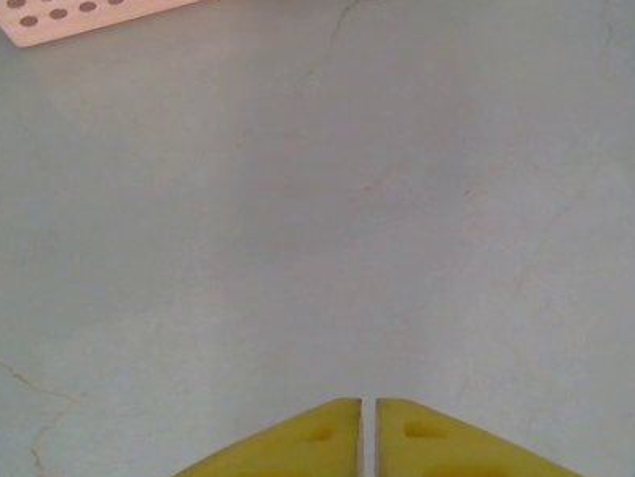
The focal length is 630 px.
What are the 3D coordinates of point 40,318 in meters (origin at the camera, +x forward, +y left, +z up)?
(0.300, 0.127, -0.036)

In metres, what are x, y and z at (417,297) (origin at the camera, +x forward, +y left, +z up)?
(0.305, -0.049, -0.028)

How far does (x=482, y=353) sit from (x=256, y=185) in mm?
139

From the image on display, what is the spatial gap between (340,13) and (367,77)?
1.75 inches

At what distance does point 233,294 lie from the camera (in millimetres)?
305

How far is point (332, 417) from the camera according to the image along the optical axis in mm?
86

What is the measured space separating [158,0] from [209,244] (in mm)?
138

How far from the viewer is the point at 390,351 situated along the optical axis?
0.975 ft

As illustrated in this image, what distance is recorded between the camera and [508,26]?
0.353m

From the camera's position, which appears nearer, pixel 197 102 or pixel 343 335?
pixel 343 335

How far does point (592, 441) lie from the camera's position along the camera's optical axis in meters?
0.286

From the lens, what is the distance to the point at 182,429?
28.7 centimetres

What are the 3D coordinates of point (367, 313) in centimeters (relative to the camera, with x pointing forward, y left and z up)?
(30.3, -2.4, -3.6)

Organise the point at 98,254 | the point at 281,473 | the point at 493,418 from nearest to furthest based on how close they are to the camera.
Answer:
1. the point at 281,473
2. the point at 493,418
3. the point at 98,254

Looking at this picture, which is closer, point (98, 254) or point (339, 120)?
point (98, 254)

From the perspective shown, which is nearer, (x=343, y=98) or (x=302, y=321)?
(x=302, y=321)

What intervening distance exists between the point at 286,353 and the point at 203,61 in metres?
0.164

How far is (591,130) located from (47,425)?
30.7cm

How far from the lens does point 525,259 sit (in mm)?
312

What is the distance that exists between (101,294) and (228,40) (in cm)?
15.2

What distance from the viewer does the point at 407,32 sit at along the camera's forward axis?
13.78 inches

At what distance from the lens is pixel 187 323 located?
0.986ft

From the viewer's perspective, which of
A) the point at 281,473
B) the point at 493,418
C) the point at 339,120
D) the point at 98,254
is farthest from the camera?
the point at 339,120
